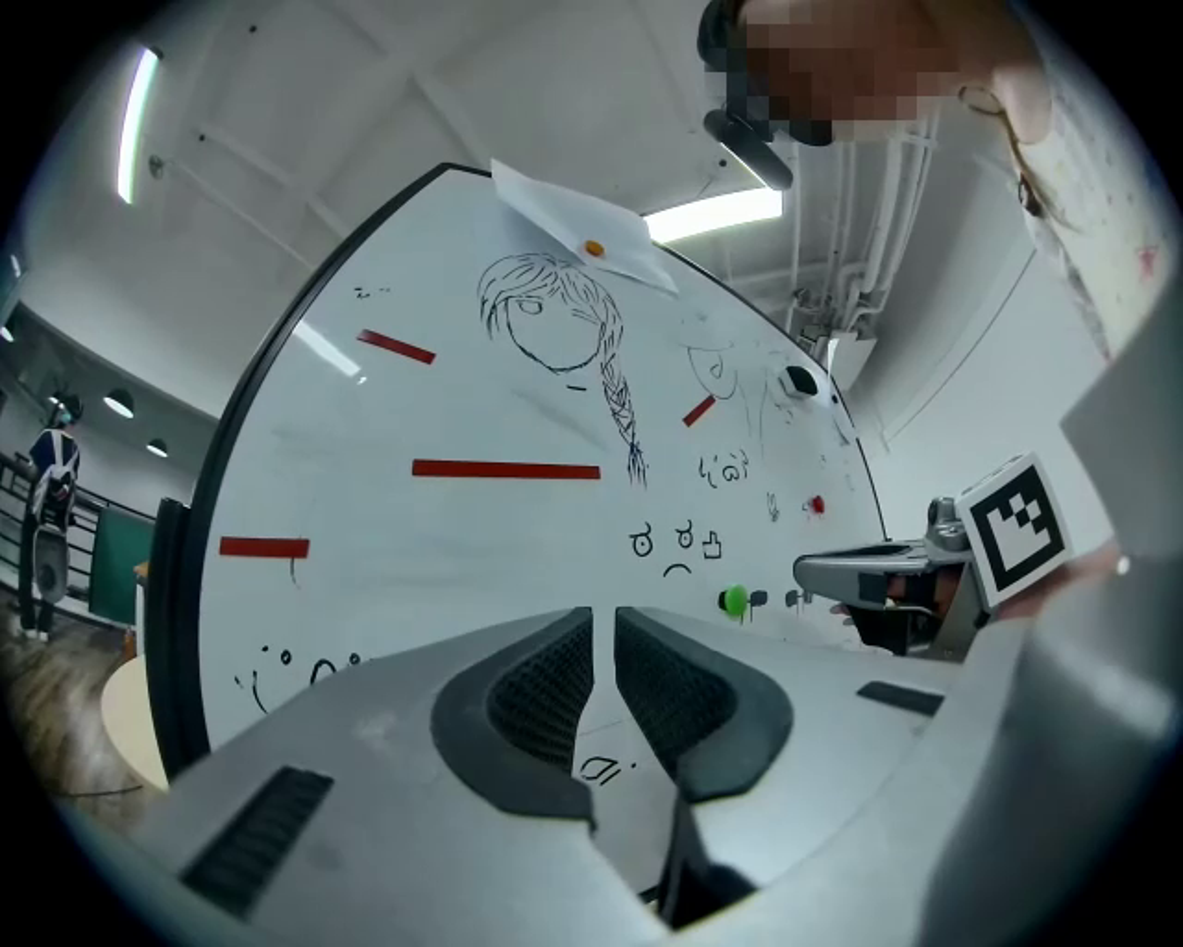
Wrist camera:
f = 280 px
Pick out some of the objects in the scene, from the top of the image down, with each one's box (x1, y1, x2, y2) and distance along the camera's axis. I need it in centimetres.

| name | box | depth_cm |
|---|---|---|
| whiteboard | [190, 168, 884, 851] | 17.9 |
| red magnetic strip | [357, 329, 436, 364] | 17.8 |
| black whiteboard eraser | [786, 366, 819, 396] | 46.3 |
| red magnetic strip | [412, 459, 601, 481] | 15.6 |
| green round magnet | [719, 584, 749, 618] | 22.5 |

